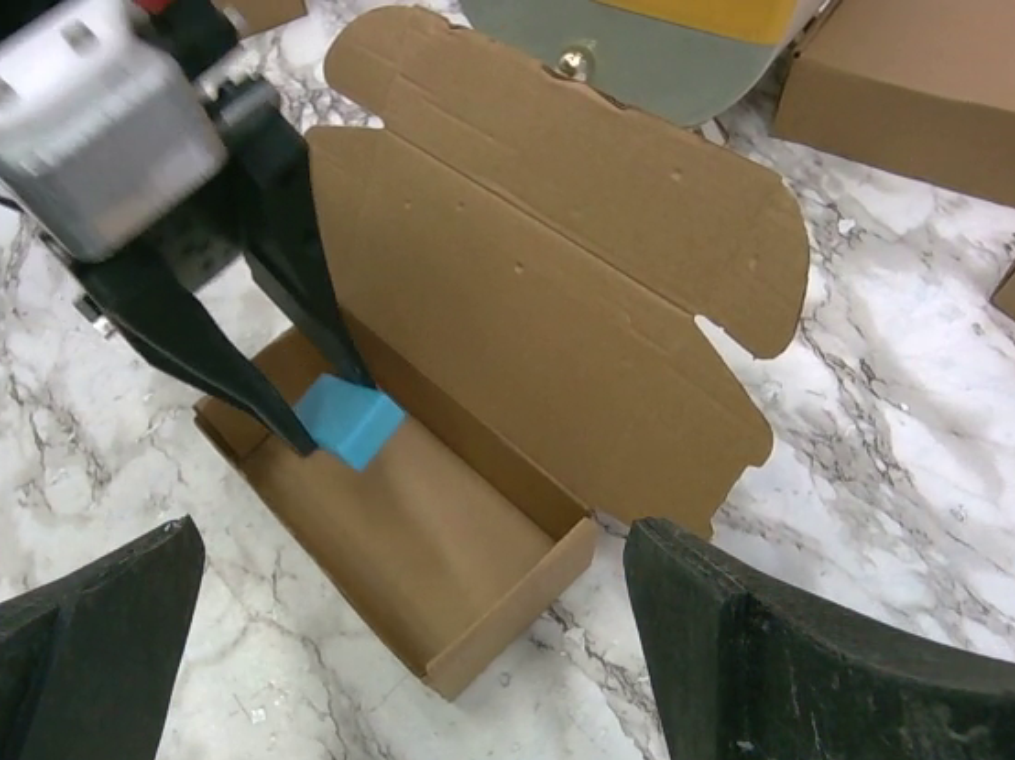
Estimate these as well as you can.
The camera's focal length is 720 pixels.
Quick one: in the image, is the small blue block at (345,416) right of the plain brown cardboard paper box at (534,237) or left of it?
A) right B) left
B) left
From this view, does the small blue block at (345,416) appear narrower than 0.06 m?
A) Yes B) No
A) Yes
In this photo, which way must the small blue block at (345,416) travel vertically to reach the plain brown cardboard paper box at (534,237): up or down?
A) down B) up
B) up
